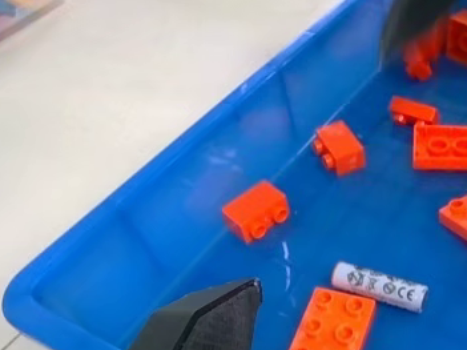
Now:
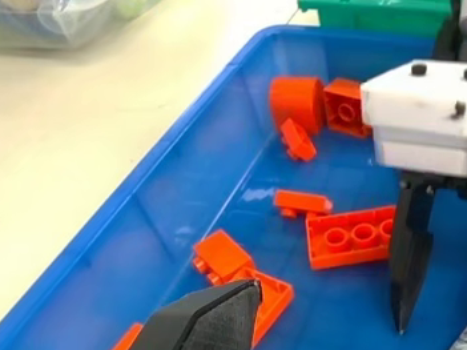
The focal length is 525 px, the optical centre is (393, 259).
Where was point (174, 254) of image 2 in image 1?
[299, 134]
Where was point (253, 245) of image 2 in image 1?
[366, 138]
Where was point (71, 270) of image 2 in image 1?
[226, 119]
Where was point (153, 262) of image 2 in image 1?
[284, 134]
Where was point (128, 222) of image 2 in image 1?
[273, 93]
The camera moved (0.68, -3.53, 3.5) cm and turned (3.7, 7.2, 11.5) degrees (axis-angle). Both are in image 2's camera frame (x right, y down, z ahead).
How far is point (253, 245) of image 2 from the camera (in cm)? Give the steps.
Match in image 1: (366, 138)
Lens distortion: small
Without the rotation = (366, 138) rotated by (-3.7, -7.2, -11.5) degrees = (280, 186)
Parallax in y = 186 - 245 = -59 px
Pixels from centre = 186 - 259 = -73 px
Depth = (focal length * move down - pixels from centre * move ahead) / parallax = (525 * (-3.53) - (-73) * 3.5) / (-59) = (-1853.25 - (-255.5)) / (-59) = -1597.75 / (-59) = 27.1 cm
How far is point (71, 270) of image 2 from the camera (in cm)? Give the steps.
Match in image 1: (226, 119)
Lens distortion: too large to triangulate
Depth ~ 20.2 cm
